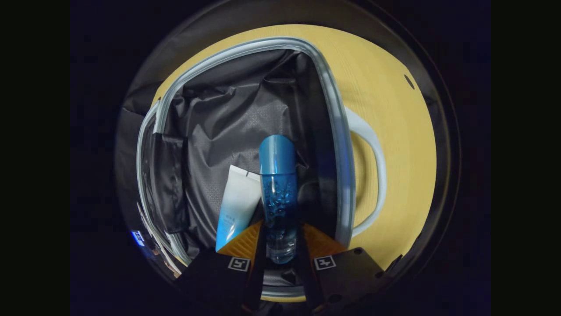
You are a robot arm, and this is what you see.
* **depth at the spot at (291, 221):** 5.1in
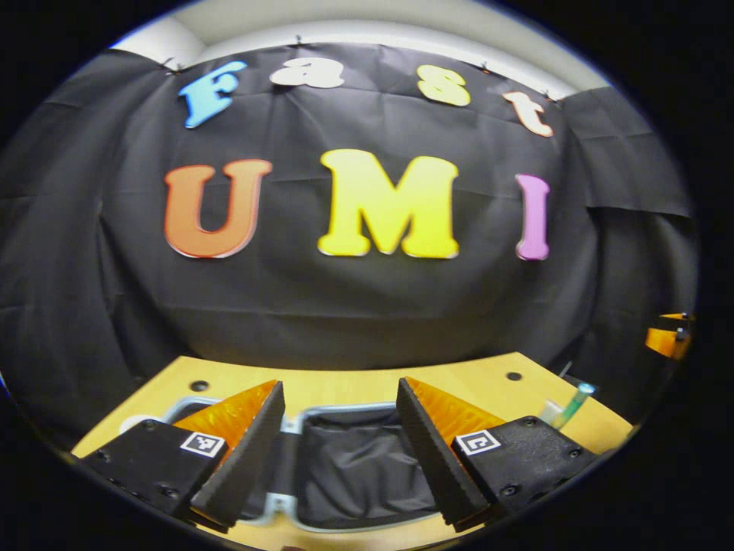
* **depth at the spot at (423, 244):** 22.4in
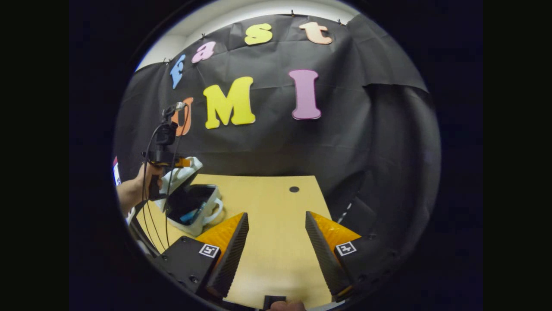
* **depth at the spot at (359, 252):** 2.5in
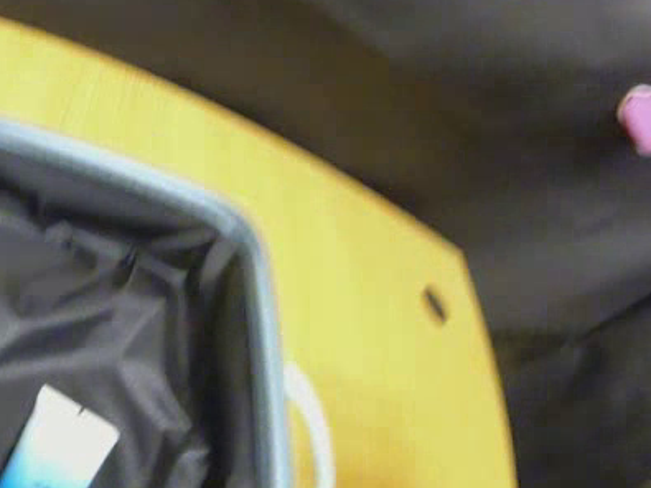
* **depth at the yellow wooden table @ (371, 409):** 17.3in
